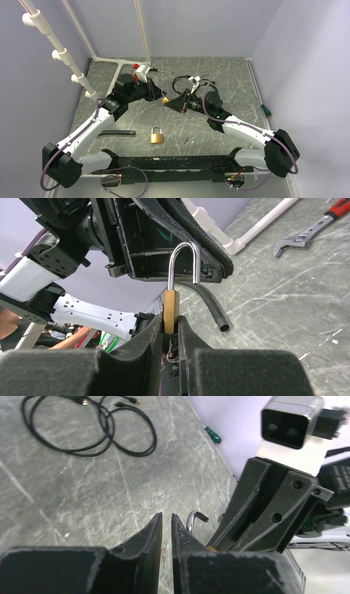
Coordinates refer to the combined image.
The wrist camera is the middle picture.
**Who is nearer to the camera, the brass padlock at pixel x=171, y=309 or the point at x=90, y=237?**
brass padlock at pixel x=171, y=309

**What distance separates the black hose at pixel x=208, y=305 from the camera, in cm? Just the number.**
49.1

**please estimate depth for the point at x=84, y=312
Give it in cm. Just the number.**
42.9

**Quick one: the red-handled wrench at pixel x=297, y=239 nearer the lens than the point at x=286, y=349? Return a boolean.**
false

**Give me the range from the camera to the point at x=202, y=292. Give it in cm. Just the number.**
54.3

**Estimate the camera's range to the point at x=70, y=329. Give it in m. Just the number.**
1.286

